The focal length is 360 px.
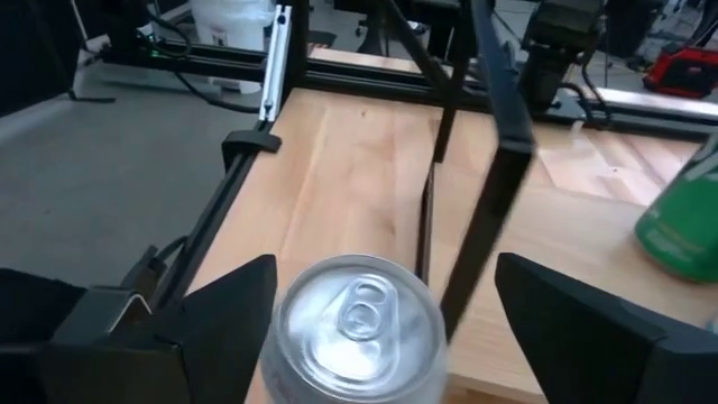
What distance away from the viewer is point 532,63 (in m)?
0.496

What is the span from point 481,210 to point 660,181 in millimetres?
468

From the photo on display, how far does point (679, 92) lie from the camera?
3075mm

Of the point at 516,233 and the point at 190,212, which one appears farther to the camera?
the point at 190,212

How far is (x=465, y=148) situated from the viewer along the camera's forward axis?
0.448 metres

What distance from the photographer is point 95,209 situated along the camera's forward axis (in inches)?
53.56

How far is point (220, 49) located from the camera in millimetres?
549

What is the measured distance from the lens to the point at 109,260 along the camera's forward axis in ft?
3.925

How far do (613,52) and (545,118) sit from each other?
403.1 cm

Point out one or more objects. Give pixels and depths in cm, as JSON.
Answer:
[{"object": "pink can", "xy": [353, 337], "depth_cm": 11.1}]

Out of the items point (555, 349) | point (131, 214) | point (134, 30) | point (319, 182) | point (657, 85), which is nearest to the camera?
point (555, 349)

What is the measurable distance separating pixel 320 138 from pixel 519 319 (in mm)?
362

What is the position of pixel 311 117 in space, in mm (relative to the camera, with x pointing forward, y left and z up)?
(464, 57, 112)

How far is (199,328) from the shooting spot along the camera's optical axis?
65mm

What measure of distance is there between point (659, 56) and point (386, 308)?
4.209 meters

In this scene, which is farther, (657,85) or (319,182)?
(657,85)

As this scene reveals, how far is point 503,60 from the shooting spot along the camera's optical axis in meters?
0.141

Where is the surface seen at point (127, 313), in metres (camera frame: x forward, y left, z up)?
(0.185, 0.117, -0.056)
